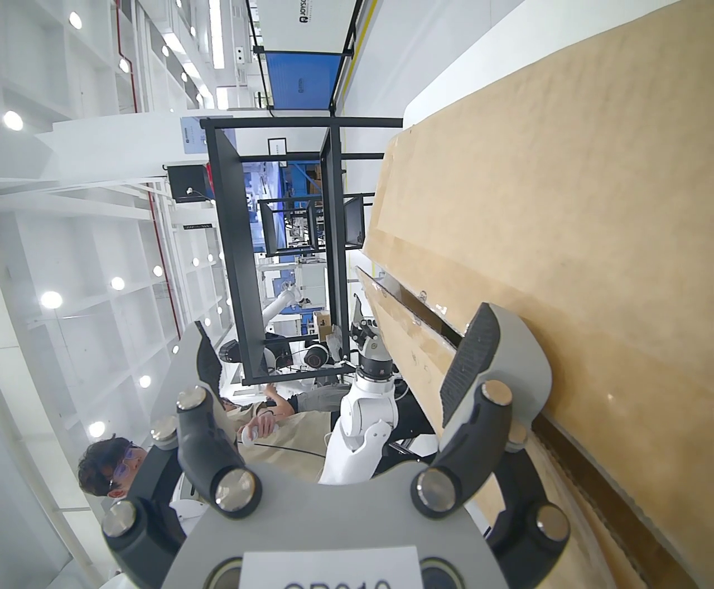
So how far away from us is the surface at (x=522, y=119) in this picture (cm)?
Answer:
10.2 centimeters
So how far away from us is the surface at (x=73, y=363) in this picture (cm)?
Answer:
309.2 centimeters
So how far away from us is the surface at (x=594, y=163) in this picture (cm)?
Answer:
7.9 centimeters
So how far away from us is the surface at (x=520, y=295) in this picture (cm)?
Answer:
10.1 centimeters
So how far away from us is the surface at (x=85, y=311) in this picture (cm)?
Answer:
333.8 centimeters
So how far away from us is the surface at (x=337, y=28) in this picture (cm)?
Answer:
236.9 centimeters
